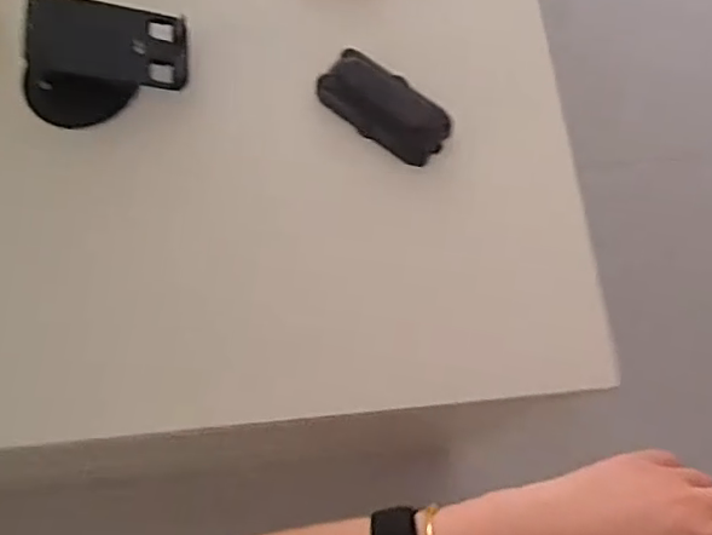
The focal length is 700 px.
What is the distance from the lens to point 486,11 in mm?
674

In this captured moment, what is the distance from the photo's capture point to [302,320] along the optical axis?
2.304ft

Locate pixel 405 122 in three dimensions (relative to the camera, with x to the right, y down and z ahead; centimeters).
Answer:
(3.9, -11.3, 54.4)

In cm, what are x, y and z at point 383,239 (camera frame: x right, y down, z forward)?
(2.9, -3.0, 72.5)

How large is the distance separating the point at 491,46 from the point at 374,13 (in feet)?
0.43

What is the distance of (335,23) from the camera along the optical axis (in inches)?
24.59

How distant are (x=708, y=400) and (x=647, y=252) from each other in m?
0.55

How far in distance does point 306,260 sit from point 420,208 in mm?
134

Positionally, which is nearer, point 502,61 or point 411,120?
point 411,120

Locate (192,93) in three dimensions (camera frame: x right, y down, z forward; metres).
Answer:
(-0.142, -0.151, 0.600)

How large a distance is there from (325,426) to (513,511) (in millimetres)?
760

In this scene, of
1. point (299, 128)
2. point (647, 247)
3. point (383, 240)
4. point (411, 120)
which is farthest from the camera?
point (647, 247)

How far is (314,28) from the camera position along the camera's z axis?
619 millimetres

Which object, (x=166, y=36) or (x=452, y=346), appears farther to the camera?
(x=452, y=346)

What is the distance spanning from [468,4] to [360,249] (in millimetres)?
262

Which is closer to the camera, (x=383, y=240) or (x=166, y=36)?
(x=166, y=36)

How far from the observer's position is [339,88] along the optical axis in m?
0.54

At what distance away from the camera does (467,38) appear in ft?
2.24

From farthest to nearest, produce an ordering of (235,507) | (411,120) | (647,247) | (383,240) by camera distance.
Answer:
(647,247) → (235,507) → (383,240) → (411,120)

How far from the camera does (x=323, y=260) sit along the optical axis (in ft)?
2.31

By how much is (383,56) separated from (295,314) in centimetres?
26.5

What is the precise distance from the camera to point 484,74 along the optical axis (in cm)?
69.8

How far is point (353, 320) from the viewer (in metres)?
0.73
